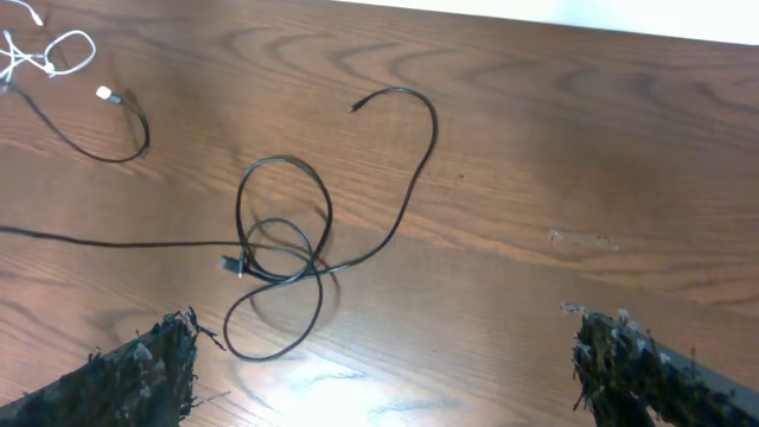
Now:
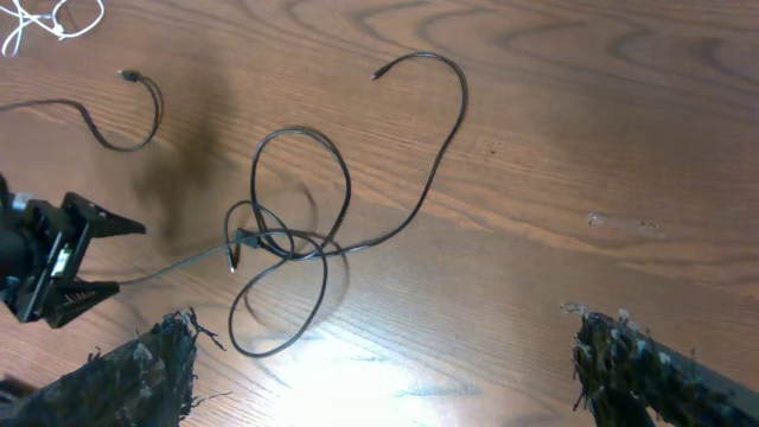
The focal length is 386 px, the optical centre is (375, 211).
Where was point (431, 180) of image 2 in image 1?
[406, 203]
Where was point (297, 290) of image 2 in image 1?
[280, 310]
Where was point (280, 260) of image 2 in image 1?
[264, 283]
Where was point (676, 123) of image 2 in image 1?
[622, 148]
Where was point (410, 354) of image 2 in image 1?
[391, 369]
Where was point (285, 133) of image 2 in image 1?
[269, 161]
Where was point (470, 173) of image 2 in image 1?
[441, 196]
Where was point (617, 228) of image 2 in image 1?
[576, 242]
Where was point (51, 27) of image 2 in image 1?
[43, 65]
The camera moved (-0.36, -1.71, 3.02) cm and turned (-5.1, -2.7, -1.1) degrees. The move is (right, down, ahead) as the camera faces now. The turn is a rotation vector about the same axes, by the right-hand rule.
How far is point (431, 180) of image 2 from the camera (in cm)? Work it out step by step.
Same point in image 1: (406, 203)
Lens distortion: small
With the camera's turn undone = (406, 203) rotated by (5.1, 2.7, 1.1) degrees = (425, 169)
Parallax in y = 169 - 180 = -11 px
Pixels from centre = 169 - 211 = -42 px
Depth = (focal length * move down - pixels from centre * move ahead) / parallax = (386 * (-1.71) - (-42) * 3.02) / (-11) = (-660.06 - (-126.84)) / (-11) = -533.22 / (-11) = 48.5 cm
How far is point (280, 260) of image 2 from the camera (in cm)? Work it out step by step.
Same point in image 1: (264, 283)
Lens distortion: small
With the camera's turn undone = (264, 283) rotated by (5.1, 2.7, 1.1) degrees = (284, 245)
Parallax in y = 245 - 260 = -15 px
Pixels from centre = 245 - 211 = 34 px
Depth = (focal length * move down - pixels from centre * move ahead) / parallax = (386 * (-1.71) - 34 * 3.02) / (-15) = (-660.06 - 102.68) / (-15) = -762.74 / (-15) = 50.8 cm
